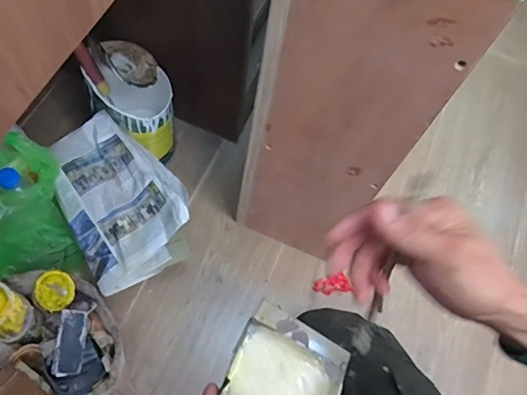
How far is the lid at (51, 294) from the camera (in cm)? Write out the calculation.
Endpoints: (32, 291), (75, 291)
Real size ≈ 6.8 cm
Apparent size = 75 − 32 = 43 px
Focal length ≈ 460 px
Distance from the camera = focal length × real size ÷ apparent size = 460 × 6.8 ÷ 43 = 72.7 cm
